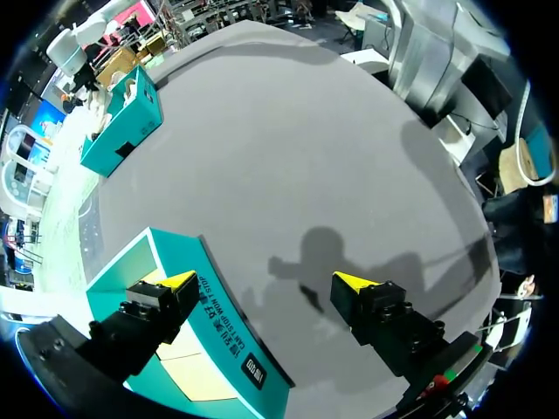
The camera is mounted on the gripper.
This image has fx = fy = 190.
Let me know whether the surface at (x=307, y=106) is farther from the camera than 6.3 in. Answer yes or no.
yes
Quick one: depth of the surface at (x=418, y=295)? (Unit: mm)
About 248 mm.
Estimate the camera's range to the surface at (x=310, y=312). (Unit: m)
It's about 0.282 m away.
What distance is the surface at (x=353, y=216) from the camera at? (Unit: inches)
That's 12.2 in.
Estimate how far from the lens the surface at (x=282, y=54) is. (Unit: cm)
It's roughly 45.8 cm from the lens.
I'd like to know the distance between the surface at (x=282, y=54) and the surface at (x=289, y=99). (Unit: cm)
The distance is about 25.7 cm.
